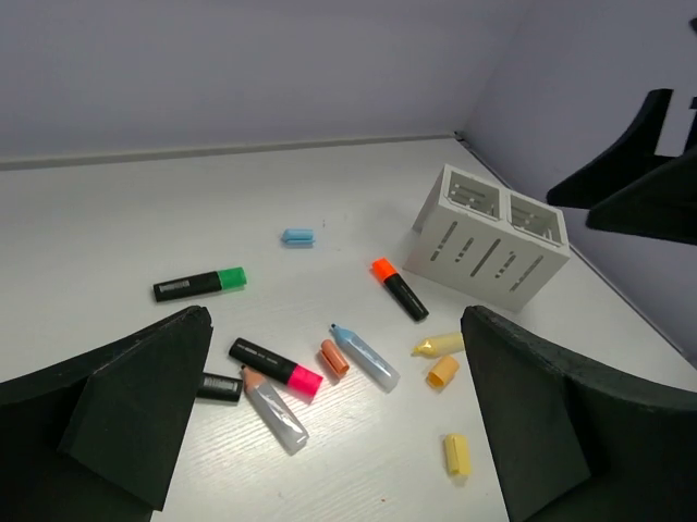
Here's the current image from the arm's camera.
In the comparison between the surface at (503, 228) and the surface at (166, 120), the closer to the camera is the surface at (503, 228).
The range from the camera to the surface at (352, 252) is 621 millimetres.
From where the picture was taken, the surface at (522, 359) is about 99 millimetres away.
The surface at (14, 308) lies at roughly 424 millimetres from the camera.
